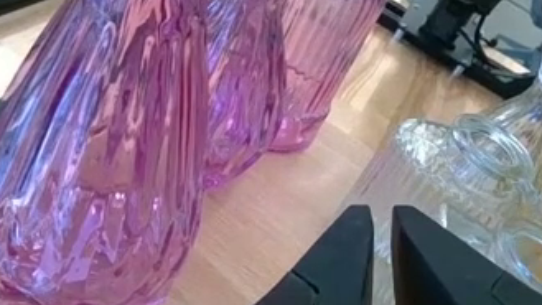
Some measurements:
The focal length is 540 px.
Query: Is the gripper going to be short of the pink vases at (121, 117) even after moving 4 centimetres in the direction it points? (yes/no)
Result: no
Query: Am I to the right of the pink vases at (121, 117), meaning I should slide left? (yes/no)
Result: yes
